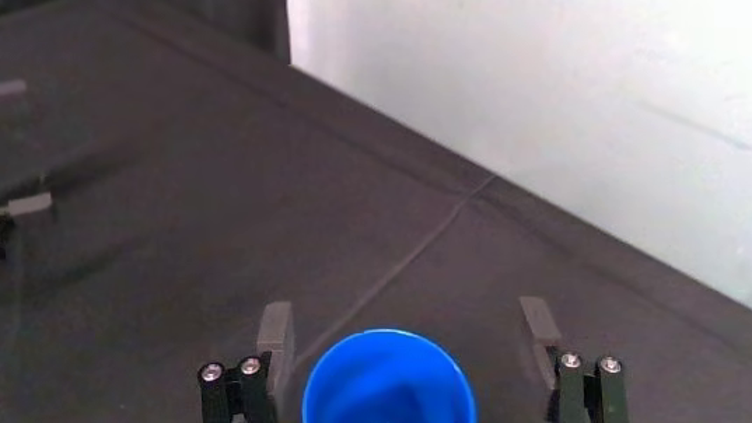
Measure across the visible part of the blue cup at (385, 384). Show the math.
Actual size: about 6.2 cm
Endpoints: (305, 393), (463, 376)
Size in pixels = sqrt((463 - 305)^2 + (393 - 376)^2) = 159 px
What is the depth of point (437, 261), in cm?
37.6
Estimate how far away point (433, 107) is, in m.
0.839
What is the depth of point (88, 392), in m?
0.300
